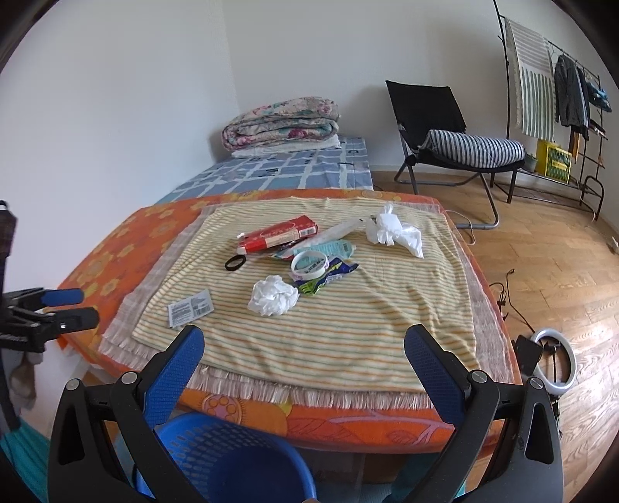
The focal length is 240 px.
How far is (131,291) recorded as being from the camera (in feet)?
1.351

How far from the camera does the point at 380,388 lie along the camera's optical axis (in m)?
0.227

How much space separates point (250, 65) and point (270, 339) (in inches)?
81.65

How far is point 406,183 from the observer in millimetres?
1531

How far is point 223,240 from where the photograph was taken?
491 mm

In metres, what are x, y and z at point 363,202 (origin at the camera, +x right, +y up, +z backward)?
(0.149, 0.137, -0.576)

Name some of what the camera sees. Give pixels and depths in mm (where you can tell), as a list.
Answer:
- ring light (553, 360)
- clothes rack (561, 108)
- crumpled white tissue (274, 296): 315 mm
- black ring (235, 262)
- printed sachet (190, 308): 344 mm
- white tape ring (309, 263)

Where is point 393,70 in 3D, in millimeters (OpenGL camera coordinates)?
(666, 1403, -1282)

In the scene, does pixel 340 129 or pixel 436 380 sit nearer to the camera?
pixel 436 380

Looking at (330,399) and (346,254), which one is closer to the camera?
(330,399)

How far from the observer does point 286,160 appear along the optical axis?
1187 mm

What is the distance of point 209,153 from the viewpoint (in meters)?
1.409

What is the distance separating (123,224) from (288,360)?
3.071ft

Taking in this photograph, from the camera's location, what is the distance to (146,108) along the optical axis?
31.60 inches

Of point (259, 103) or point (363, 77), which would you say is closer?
point (363, 77)

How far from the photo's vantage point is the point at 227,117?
154.4 centimetres

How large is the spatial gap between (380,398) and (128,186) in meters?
1.165

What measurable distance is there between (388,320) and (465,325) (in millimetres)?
113
